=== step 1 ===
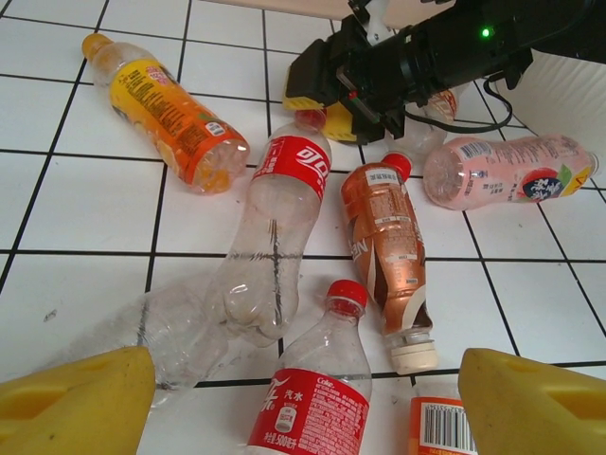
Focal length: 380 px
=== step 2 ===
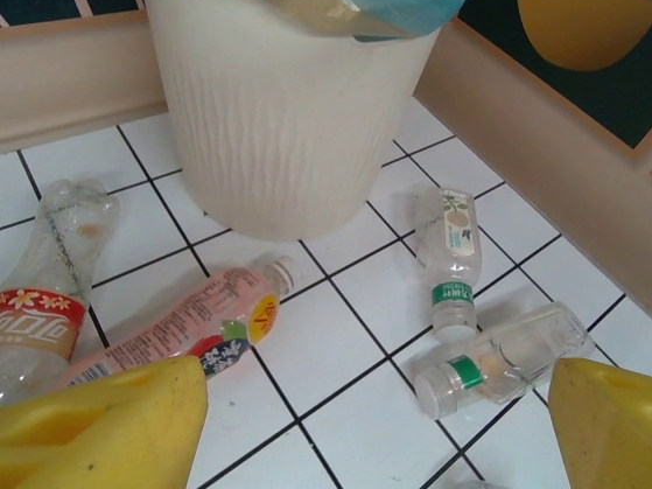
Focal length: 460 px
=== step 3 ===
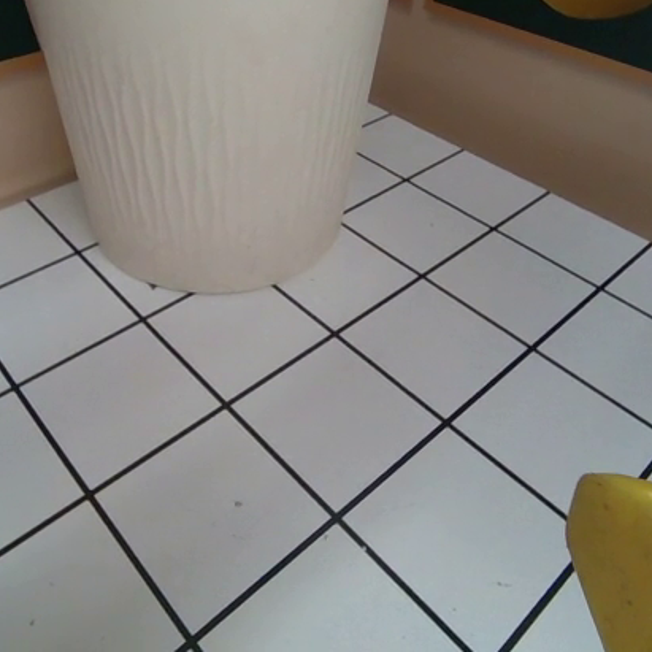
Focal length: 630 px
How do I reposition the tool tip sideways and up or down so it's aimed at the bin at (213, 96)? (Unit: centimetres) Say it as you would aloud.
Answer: three centimetres to the left, zero centimetres up
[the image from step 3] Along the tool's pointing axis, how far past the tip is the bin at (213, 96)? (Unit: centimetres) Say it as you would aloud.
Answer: thirty-one centimetres
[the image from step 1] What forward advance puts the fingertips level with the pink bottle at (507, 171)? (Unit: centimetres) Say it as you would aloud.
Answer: twenty-seven centimetres
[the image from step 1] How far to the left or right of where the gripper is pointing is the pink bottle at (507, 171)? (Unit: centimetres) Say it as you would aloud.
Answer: nineteen centimetres to the right
